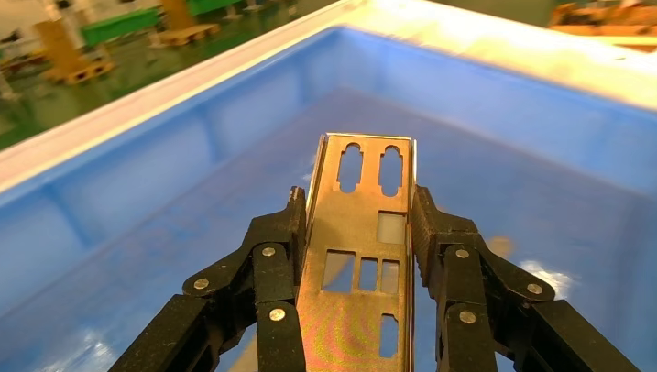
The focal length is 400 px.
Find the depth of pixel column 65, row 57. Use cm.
285.0
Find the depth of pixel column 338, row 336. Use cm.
13.9
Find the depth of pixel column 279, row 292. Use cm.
10.1
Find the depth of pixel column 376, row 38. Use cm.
42.3
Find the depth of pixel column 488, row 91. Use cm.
37.6
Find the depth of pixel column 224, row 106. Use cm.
36.4
